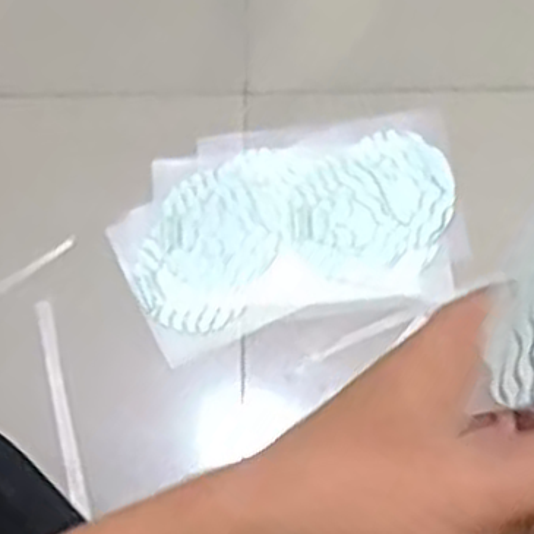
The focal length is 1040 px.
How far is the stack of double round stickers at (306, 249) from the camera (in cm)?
58.5
